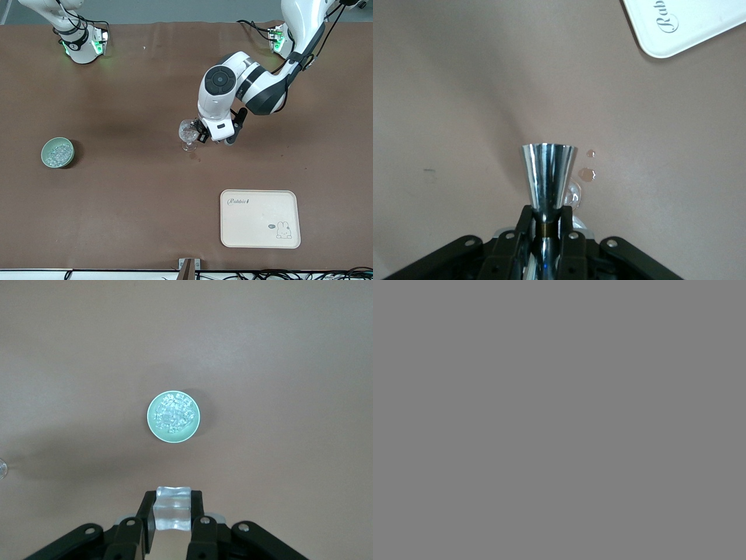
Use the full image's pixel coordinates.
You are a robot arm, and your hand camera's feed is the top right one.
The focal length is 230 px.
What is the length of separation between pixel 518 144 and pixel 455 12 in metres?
0.215

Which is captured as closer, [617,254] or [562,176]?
[617,254]

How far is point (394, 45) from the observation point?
339 millimetres

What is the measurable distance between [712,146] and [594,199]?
202 mm

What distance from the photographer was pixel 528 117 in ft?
1.153

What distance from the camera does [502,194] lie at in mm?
376

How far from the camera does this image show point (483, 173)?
14.60 inches

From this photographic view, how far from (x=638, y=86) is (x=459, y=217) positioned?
1.195 ft

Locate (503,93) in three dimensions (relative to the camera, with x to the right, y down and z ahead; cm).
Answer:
(-8.8, -7.5, 34.6)

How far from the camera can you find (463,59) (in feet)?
1.112

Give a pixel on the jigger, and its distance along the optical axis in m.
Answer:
[547,174], 0.138 m

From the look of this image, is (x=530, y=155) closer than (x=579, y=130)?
Yes

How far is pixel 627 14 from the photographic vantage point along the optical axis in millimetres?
319

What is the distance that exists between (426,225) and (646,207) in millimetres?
378

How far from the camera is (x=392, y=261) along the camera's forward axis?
0.407 meters

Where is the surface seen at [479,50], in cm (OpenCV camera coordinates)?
(-12.2, -13.7, 33.6)

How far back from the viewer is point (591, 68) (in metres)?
0.335

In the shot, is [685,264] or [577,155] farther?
[685,264]
